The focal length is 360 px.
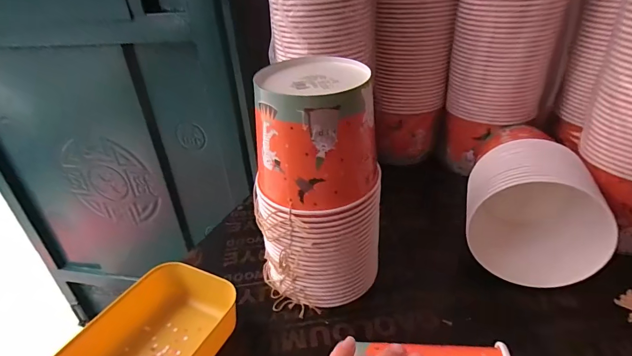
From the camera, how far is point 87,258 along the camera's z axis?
1086 mm

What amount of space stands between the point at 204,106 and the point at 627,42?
2.233 ft

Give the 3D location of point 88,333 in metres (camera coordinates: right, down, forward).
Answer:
(-0.268, 0.184, 0.423)

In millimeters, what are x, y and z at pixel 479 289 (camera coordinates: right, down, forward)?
(237, 162, 519)

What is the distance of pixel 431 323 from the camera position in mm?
464

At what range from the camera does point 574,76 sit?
2.036 ft

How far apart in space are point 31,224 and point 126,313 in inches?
31.14

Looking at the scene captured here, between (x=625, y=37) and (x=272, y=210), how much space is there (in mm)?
490

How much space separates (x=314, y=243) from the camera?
1.414 feet

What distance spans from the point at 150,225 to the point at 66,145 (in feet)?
0.908

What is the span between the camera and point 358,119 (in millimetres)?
381

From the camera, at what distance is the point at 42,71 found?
73.1 cm

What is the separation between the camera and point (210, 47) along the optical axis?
2.042 feet

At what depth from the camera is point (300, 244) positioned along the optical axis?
1.433 ft

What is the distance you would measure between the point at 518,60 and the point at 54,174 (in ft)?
3.305

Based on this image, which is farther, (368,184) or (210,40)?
(210,40)

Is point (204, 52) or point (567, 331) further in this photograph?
point (204, 52)

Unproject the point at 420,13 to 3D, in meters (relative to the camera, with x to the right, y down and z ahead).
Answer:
(0.188, -0.295, 0.642)

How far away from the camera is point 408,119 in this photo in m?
0.727

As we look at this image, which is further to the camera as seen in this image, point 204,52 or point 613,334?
point 204,52

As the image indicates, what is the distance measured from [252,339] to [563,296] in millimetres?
422

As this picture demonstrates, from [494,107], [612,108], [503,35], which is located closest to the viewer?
[612,108]

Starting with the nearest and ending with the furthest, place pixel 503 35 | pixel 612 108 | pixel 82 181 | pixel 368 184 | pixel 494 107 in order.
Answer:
1. pixel 368 184
2. pixel 612 108
3. pixel 503 35
4. pixel 494 107
5. pixel 82 181
